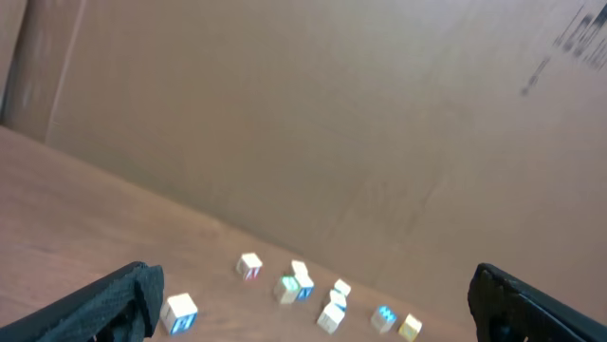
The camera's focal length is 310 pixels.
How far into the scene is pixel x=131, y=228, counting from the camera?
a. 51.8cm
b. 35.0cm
a.
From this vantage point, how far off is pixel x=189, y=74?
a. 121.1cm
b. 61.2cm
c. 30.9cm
b.
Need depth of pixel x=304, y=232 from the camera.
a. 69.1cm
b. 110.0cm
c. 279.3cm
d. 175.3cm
a.
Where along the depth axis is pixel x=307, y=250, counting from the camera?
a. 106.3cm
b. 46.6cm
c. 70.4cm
c.
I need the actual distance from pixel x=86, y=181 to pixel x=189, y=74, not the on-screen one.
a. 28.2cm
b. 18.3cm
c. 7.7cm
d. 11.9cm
a.
